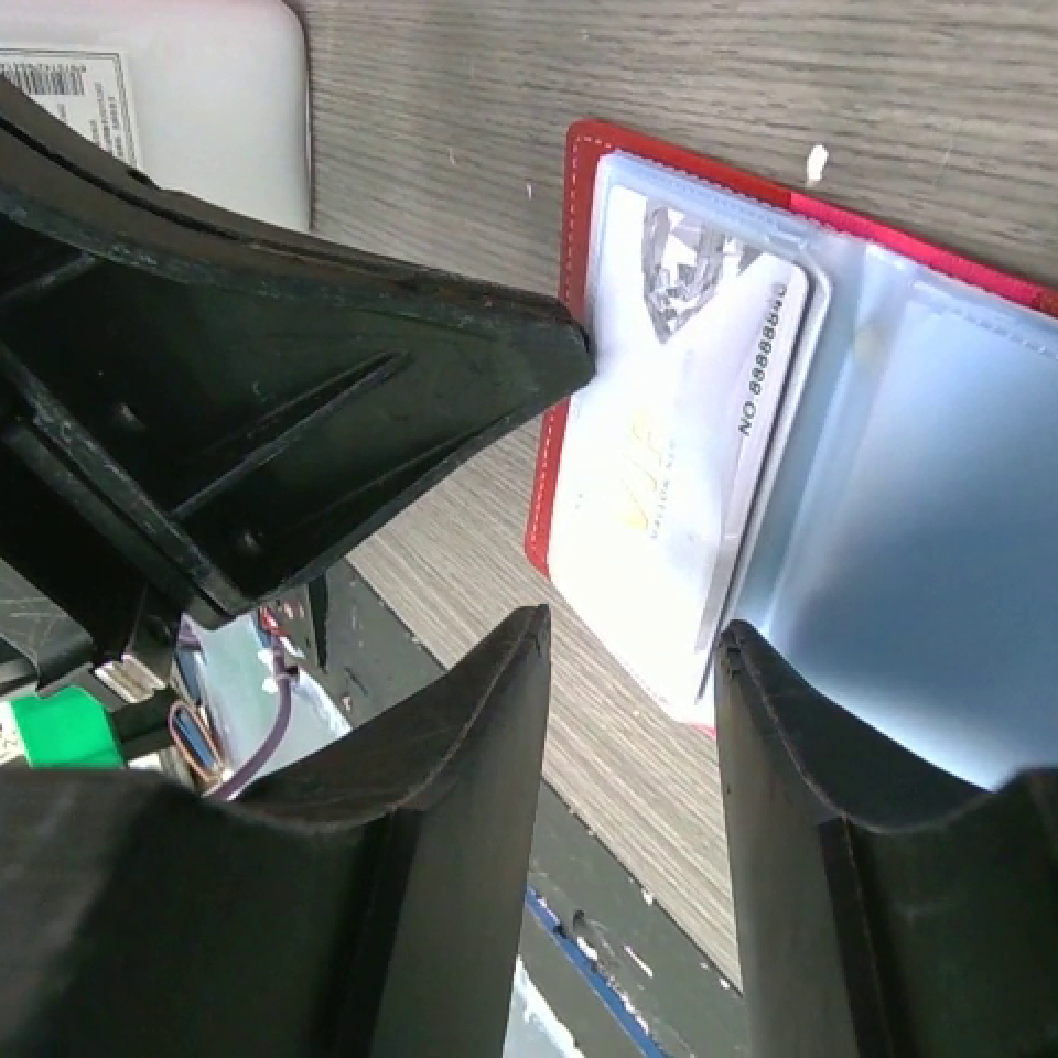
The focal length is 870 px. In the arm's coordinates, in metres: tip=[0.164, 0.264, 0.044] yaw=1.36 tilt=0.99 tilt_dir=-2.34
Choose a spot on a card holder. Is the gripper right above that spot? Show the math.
Card holder: at (1041, 552)
Spot straight below the gripper: (720, 597)
Gap right in the image ≈ 0.055 m
Gap up in the image ≈ 0.029 m
Image right, in the arm's axes = (cos(yaw), sin(yaw)) = (cos(1.36), sin(1.36)) = (0.209, 0.978)
Image up, in the arm's axes = (-sin(yaw), cos(yaw)) = (-0.978, 0.209)
Move = gap right · image right + gap up · image up = 0.055 · (0.209, 0.978) + 0.029 · (-0.978, 0.209) = (-0.017, 0.060) m
Target = tip + move = (0.164, 0.264) + (-0.017, 0.060) = (0.147, 0.324) m
Length of the move = √((-0.017)² + 0.060²) = 0.062 m
Lined up (within 0.02 m)? 0.062 ≥ 0.02, so no
